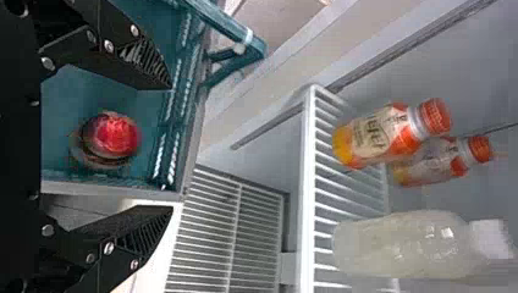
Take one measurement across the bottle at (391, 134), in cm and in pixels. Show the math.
True size ≈ 6.2 cm
Opposite edges: (381, 109), (401, 157)
Size in pixels = √((401 − 381)² + (157 − 109)²) = 52 px
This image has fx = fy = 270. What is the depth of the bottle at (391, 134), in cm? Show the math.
Depth = focal length × true size ÷ size in pixels = 270 × 6.2 ÷ 52 = 32.2 cm
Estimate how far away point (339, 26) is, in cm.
30.7
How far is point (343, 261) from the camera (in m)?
0.292
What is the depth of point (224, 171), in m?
0.757
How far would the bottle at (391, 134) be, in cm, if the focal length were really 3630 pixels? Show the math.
Depth = focal length × true size ÷ size in pixels = 3630 × 6.2 ÷ 52 = 432.8 cm
